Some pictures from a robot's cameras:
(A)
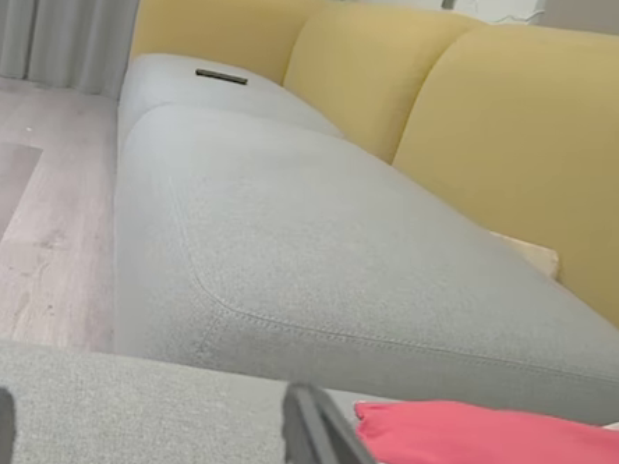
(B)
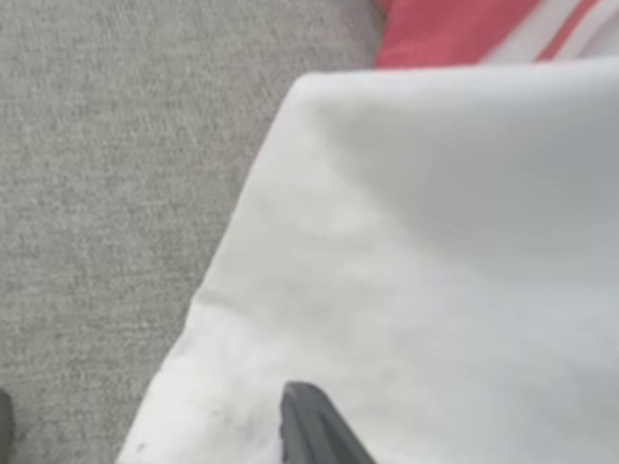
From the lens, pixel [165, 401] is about 0.1 meters away.
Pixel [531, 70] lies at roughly 0.1 meters from the camera.
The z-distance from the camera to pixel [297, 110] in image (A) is 1.9 meters.
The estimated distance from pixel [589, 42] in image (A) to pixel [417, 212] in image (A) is 0.5 meters.
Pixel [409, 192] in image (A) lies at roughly 1.2 meters from the camera.
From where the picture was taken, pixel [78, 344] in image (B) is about 0.1 meters away.
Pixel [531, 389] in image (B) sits 0.1 meters from the camera.
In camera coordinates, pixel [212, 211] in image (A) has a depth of 0.9 meters.
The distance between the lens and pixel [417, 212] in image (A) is 1.1 meters.
